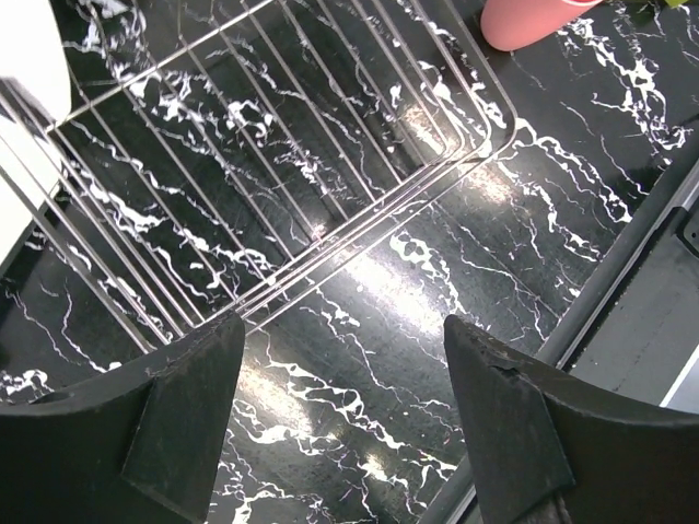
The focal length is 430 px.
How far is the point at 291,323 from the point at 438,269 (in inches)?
6.00

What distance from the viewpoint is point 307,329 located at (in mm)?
398

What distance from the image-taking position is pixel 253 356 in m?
0.39

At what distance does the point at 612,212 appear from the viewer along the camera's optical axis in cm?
46.6

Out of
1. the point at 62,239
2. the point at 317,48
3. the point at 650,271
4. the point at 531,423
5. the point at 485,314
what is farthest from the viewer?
the point at 650,271

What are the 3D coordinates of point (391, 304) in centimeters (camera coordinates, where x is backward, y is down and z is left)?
(-41.4, 4.1, -4.0)

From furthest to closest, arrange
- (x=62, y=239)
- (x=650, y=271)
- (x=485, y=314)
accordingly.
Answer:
(x=650, y=271), (x=485, y=314), (x=62, y=239)

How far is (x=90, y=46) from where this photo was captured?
35.6 cm

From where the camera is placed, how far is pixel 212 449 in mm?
113

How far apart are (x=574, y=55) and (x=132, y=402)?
53.1 centimetres

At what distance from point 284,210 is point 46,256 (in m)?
0.20

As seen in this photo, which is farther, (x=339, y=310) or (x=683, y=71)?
(x=683, y=71)

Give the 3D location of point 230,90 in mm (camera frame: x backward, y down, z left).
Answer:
(-380, -153, 106)

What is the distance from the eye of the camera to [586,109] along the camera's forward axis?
45.7cm

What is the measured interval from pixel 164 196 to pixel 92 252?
0.08 meters

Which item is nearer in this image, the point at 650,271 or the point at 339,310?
the point at 339,310

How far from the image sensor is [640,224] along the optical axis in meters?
0.47

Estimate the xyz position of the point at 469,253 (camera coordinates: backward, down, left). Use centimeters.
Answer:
(-43.1, -0.9, -12.2)

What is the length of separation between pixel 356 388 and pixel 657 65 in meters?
0.49

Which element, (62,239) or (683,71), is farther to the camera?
(683,71)

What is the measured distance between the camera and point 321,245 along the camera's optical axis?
1.309ft

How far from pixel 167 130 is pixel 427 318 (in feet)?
0.97

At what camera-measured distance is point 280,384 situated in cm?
39.3
